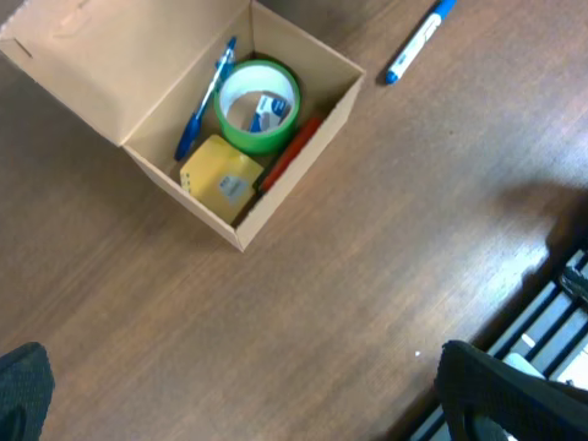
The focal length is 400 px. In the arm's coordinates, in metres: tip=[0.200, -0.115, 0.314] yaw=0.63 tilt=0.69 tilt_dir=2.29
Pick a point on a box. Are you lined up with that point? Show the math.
Box: pixel (119, 54)
Where the gripper would land if it went straight down: (269, 326)
Offset right in the picture ≈ -0.141 m
Offset up in the picture ≈ 0.249 m
Picture right, in the arm's axes = (cos(yaw), sin(yaw)) = (cos(0.63), sin(0.63)) = (0.808, 0.589)
Picture up, in the arm's axes = (-sin(yaw), cos(yaw)) = (-0.589, 0.808)
Move = offset right · picture right + offset up · picture up = -0.141 · (0.808, 0.589) + 0.249 · (-0.589, 0.808) = (-0.261, 0.118) m
Target = tip + move = (0.200, -0.115) + (-0.261, 0.118) = (-0.061, 0.003) m
Length of the move = √((-0.261)² + 0.118²) = 0.286 m
Lined up (within 0.02 m)? 0.286 ≥ 0.02, so no
